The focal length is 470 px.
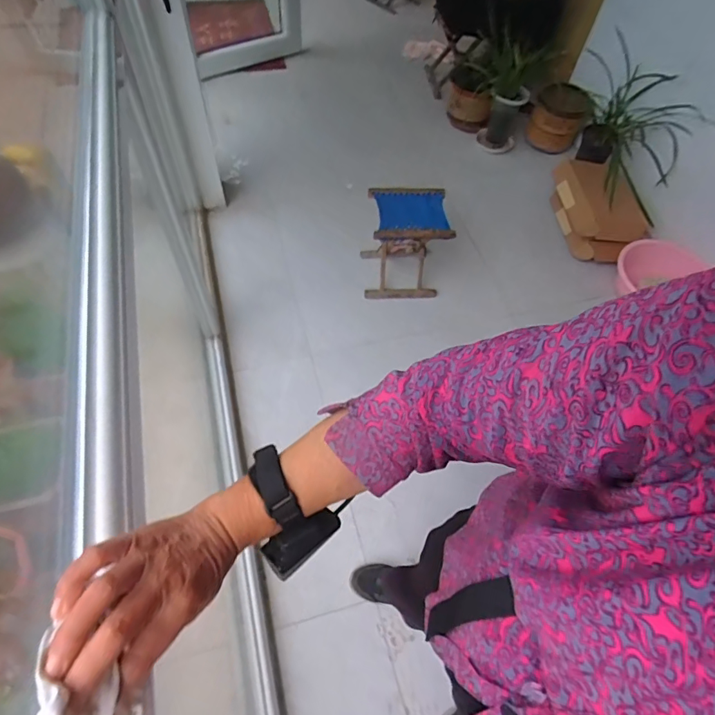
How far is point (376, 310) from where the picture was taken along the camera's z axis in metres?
1.848

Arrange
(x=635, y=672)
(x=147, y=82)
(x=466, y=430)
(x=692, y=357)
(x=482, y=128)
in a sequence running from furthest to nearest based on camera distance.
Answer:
(x=482, y=128)
(x=147, y=82)
(x=466, y=430)
(x=635, y=672)
(x=692, y=357)

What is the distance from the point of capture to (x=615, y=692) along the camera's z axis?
0.861 ft

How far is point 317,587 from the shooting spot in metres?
1.304

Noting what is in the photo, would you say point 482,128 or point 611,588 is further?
point 482,128

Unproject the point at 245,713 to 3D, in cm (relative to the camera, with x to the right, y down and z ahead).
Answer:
(-28.6, 91.0, 120.8)

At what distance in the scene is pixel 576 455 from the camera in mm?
280

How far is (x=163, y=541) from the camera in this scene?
0.351 meters

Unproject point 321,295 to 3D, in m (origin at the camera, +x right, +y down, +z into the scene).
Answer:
(-0.137, -0.235, 1.808)

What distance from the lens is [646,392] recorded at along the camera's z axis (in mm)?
233

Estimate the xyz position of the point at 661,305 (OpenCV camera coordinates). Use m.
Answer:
(0.153, -0.026, 0.238)

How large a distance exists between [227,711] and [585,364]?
137.6cm

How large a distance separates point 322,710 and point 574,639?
120.3 cm

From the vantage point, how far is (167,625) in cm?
31.2

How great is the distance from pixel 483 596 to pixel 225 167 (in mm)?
2123

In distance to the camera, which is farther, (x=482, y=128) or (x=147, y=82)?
(x=482, y=128)

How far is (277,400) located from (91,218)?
3.833ft

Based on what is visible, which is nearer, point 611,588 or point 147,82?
point 611,588

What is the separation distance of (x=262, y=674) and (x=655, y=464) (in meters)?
1.318

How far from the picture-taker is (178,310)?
1.783m

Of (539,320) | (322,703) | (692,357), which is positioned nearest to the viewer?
(692,357)

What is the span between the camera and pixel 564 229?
7.002 ft

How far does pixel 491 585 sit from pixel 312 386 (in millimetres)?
1309
